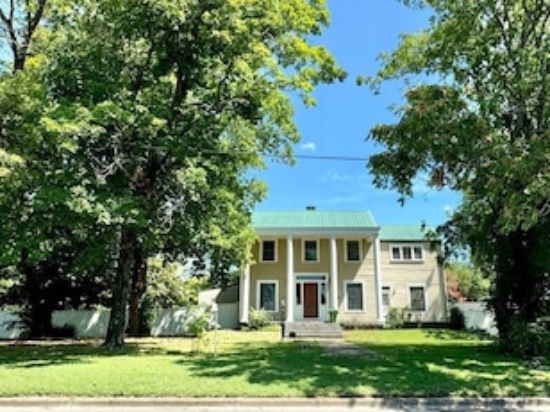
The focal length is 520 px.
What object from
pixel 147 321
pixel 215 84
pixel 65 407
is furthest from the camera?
pixel 147 321

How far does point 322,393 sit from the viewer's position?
931cm

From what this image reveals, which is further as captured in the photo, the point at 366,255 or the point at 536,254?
the point at 366,255

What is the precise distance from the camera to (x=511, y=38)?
13952mm

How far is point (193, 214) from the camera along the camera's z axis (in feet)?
54.7

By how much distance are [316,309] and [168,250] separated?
1068cm

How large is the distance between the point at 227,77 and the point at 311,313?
16214mm

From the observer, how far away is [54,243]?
55.3ft

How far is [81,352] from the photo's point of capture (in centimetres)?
1606

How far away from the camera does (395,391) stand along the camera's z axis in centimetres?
938

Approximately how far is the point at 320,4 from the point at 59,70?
8.58 m

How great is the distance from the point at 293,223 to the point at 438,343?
12468mm

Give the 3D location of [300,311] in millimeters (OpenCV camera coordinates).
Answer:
(1440, 5686, 28382)

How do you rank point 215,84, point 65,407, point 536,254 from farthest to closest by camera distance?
point 215,84 → point 536,254 → point 65,407

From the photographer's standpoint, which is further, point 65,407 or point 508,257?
point 508,257

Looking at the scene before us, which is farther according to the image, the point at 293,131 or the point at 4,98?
the point at 293,131

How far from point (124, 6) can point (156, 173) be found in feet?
16.2

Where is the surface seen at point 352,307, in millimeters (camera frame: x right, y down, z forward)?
(4279, 5542, 28500)

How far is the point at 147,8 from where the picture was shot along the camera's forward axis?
47.5ft

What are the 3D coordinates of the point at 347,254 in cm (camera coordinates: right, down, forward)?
(410, 269, 2929)

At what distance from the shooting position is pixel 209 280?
28381 mm

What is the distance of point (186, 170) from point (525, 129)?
9.68 meters

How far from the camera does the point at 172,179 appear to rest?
1673 centimetres
